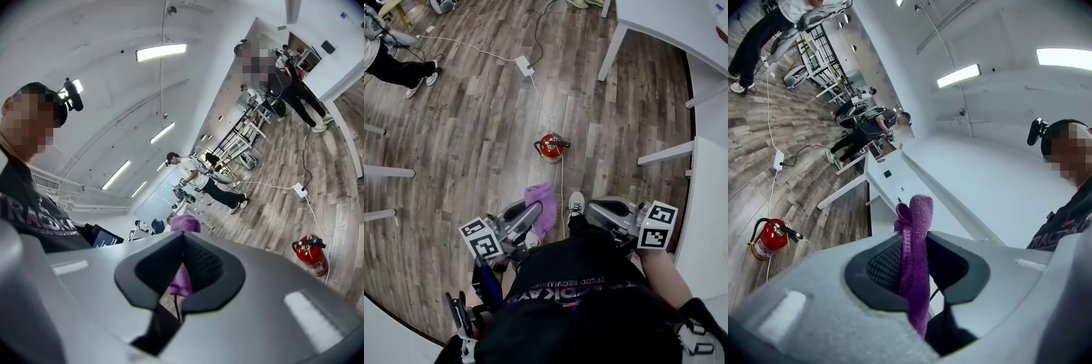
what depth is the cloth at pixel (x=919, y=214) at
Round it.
0.1 m
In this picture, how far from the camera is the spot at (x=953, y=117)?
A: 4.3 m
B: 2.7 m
B: 2.7 m
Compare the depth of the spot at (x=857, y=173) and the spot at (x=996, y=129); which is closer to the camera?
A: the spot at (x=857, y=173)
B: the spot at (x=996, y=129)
B: the spot at (x=996, y=129)
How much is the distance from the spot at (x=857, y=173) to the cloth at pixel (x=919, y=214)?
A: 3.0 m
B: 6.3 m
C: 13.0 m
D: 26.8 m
A: 3.0 m
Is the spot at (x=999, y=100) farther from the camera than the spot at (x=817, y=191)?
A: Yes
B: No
A: Yes
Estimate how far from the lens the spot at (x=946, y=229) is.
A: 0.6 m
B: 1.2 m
B: 1.2 m
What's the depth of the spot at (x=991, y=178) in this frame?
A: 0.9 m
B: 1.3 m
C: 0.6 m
B: 1.3 m
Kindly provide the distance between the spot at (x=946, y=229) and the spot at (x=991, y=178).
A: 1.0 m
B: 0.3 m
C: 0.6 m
A: 1.0 m
